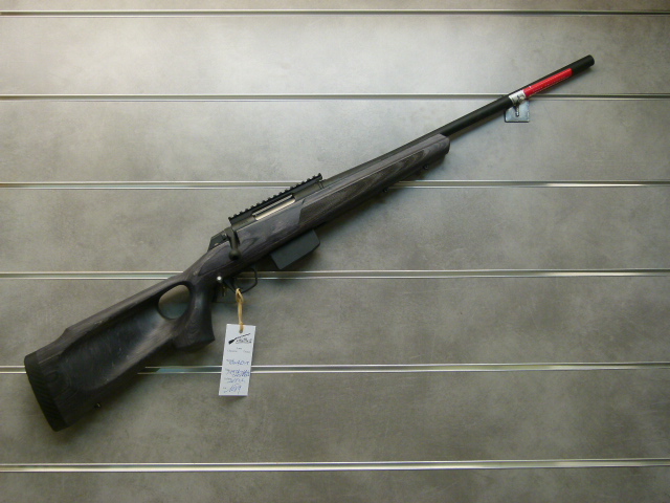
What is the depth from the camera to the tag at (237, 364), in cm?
102.3
